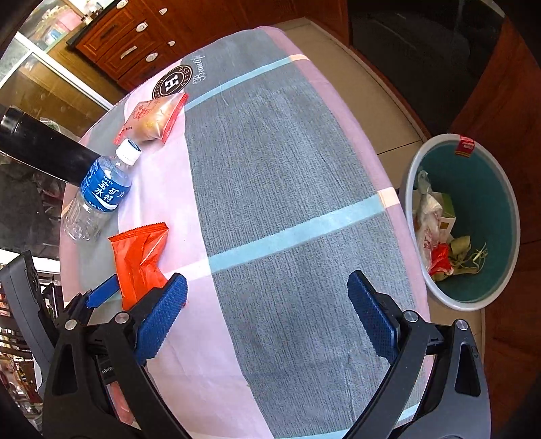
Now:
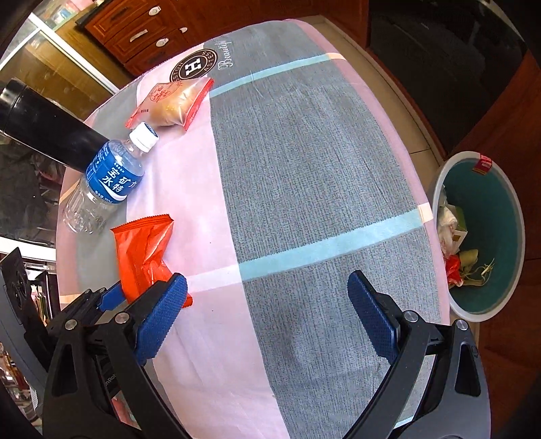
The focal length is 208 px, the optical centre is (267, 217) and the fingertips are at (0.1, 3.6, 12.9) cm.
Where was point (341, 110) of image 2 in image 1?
[298, 108]
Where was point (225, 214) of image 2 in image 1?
[196, 214]
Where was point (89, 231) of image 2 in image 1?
[86, 238]
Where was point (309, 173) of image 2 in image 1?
[267, 171]
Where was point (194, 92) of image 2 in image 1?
[171, 107]
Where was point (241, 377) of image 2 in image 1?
[217, 365]
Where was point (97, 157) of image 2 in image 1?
[89, 172]
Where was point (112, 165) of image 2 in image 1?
[101, 179]
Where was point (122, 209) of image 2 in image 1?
[114, 217]
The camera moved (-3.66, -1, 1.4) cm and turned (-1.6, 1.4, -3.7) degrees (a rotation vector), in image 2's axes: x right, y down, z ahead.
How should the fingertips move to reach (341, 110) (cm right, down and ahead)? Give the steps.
In image 1: (298, 108)
Lens distortion: too large to triangulate
Depth ≈ 17.1 cm
Right of the camera ≈ 7.1 cm
Down from the camera ≈ -10.2 cm
From the fingertips = (right, down, depth) − fingertips = (7.1, -10.2, 17.1) − (0.1, 3.6, 12.9) = (7.0, -13.8, 4.2) cm
Between the fingers? no
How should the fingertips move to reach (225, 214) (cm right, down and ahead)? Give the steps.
In image 1: (196, 214)
Lens distortion: too large to triangulate
Depth ≈ 17.8 cm
Right of the camera = (x − centre x) × depth / focal length = (225 − 267) × 17.8 / 208 = -3.6 cm
Down from the camera = (y − centre y) × depth / focal length = (214 − 217) × 17.8 / 208 = -0.3 cm
From the fingertips = (right, down, depth) − fingertips = (-3.6, -0.3, 17.8) − (0.1, 3.6, 12.9) = (-3.7, -3.9, 4.9) cm
Between the fingers? no
